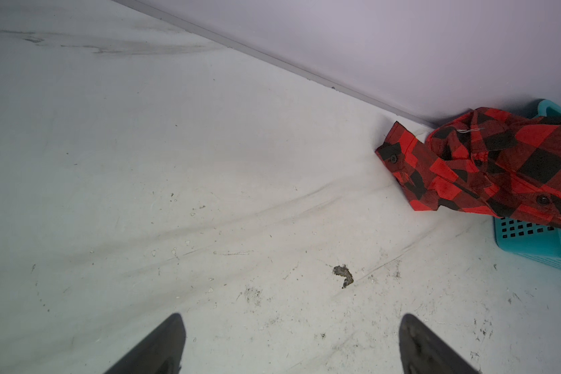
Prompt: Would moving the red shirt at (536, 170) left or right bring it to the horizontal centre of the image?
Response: left

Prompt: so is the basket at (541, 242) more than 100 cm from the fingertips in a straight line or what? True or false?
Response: False.

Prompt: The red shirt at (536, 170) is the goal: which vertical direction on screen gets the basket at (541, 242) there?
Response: up

